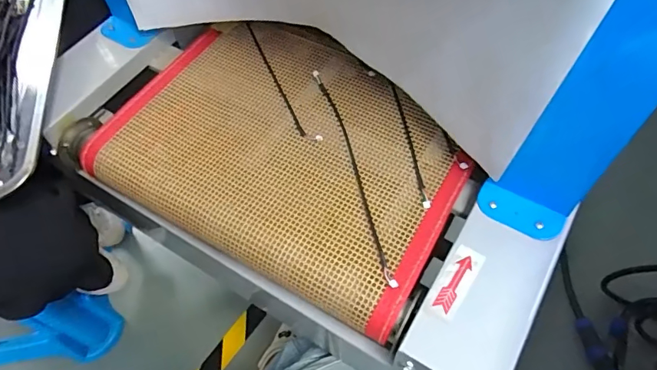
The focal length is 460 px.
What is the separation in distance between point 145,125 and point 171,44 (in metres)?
0.153

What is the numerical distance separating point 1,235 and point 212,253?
229 millimetres

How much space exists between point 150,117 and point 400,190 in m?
0.307

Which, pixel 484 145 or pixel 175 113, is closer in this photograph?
pixel 484 145

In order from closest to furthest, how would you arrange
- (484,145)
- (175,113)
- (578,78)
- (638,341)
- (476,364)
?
(578,78)
(476,364)
(484,145)
(175,113)
(638,341)

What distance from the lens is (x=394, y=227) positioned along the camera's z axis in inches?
17.80

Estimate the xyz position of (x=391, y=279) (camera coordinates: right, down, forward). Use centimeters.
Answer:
(5.7, 8.5, 41.9)

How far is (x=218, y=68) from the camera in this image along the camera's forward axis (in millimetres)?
587

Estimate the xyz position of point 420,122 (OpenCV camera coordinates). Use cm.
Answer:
(10.5, -7.1, 52.7)

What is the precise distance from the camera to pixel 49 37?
66.4cm

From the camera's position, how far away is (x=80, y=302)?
36.08 inches

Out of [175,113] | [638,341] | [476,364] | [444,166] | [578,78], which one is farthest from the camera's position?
[638,341]

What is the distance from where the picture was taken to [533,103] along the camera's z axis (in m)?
0.358

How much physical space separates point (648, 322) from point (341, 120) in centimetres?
77.3

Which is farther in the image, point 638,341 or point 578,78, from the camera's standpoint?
point 638,341

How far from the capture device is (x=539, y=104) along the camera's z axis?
0.353 m

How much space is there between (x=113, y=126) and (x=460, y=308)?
429 mm

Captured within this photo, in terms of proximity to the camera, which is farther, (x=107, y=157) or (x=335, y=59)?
(x=335, y=59)

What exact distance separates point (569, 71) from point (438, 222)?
186 mm

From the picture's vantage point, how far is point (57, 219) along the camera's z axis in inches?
21.10

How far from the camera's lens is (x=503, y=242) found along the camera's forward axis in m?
0.431

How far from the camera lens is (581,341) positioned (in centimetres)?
97.9

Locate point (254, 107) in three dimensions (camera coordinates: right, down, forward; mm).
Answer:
(-88, -93, 549)
